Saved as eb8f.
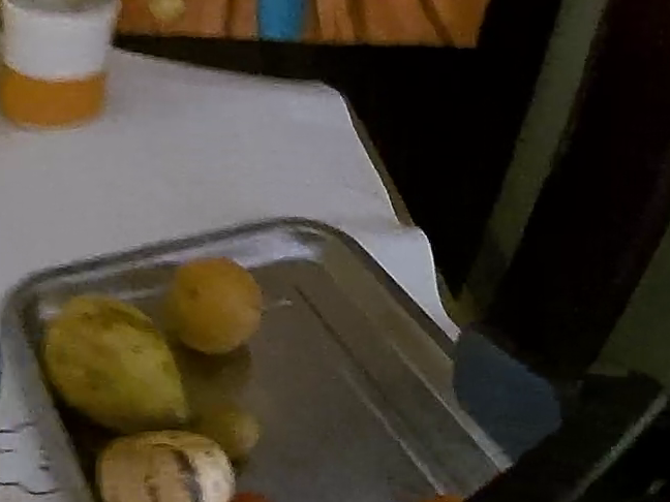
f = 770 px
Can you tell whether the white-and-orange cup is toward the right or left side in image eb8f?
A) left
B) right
A
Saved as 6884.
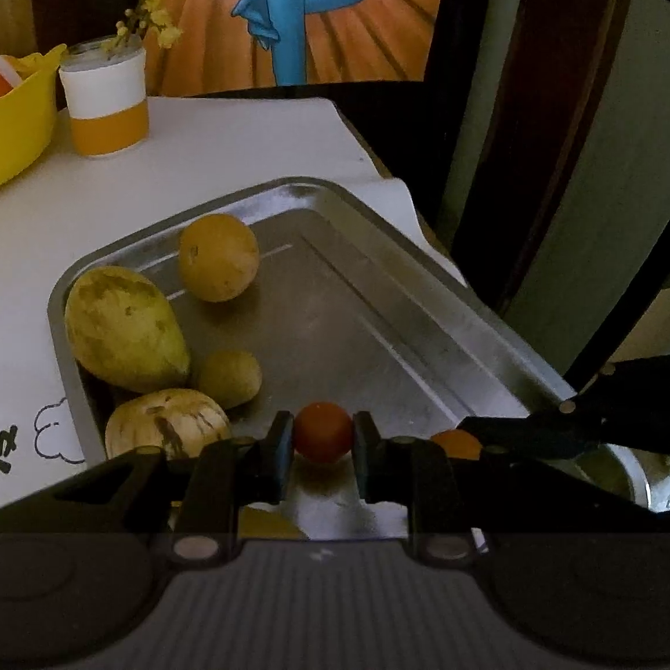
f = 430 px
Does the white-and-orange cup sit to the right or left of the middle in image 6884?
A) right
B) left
B
